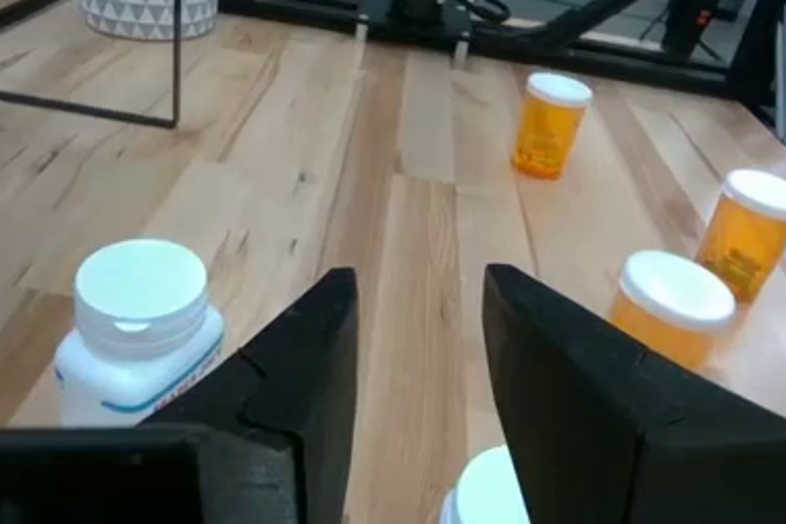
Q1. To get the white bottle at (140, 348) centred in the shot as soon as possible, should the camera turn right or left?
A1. left

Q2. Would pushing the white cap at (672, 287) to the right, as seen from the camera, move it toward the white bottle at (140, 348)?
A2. no

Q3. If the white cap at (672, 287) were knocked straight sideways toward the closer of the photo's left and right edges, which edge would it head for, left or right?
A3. right

